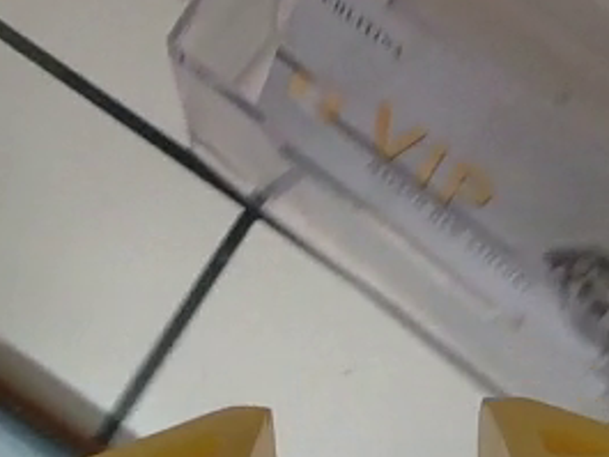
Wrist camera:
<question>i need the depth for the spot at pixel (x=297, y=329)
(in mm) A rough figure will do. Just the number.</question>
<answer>203</answer>
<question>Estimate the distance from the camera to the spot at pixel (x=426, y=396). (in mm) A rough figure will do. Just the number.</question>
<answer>197</answer>
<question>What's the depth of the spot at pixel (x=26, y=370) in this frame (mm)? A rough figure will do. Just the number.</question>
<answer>217</answer>
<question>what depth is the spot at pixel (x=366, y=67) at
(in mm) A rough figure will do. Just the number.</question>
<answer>162</answer>
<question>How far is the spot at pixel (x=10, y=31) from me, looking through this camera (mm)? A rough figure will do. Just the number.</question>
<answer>219</answer>
